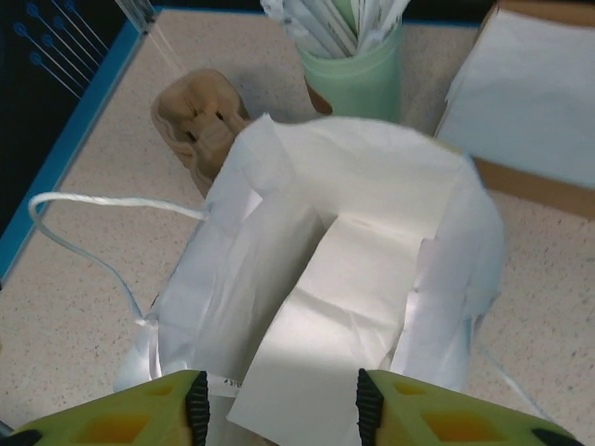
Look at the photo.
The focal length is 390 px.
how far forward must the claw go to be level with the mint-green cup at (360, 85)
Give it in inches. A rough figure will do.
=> About 14 in
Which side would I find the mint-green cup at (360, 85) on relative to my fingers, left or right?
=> Right
